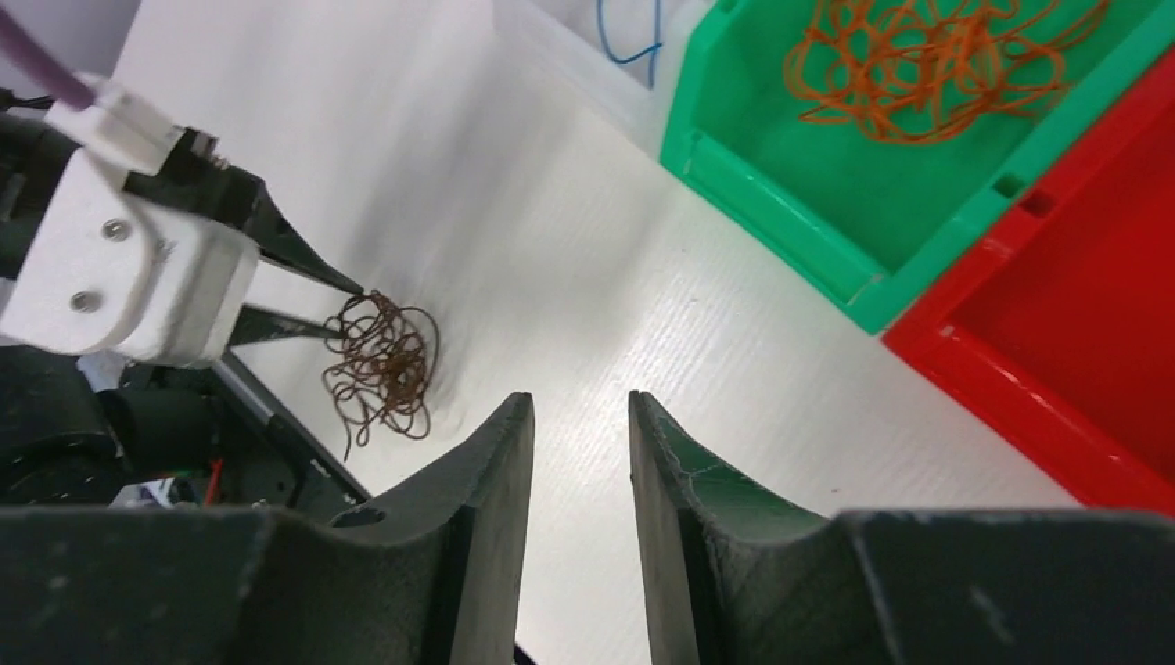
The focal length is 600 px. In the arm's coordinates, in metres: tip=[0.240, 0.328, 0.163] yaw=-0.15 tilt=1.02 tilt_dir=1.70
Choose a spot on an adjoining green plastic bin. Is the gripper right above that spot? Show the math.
Adjoining green plastic bin: pixel (866, 208)
Spot straight below the gripper: (710, 391)
Gap right in the picture ≈ 0.072 m
Gap up in the picture ≈ 0.081 m
Picture right, in the arm's axes = (cos(yaw), sin(yaw)) = (cos(-0.15), sin(-0.15)) = (0.989, -0.149)
Picture up, in the arm's axes = (-sin(yaw), cos(yaw)) = (0.149, 0.989)
Move = gap right × picture right + gap up × picture up = 0.072 × (0.989, -0.149) + 0.081 × (0.149, 0.989) = (0.083, 0.069) m
Target = tip + move = (0.240, 0.328) + (0.083, 0.069) = (0.323, 0.397) m
Length of the move = √(0.083² + 0.069²) = 0.108 m
Lined up (within 0.02 m)? 0.108 ≥ 0.02, so no
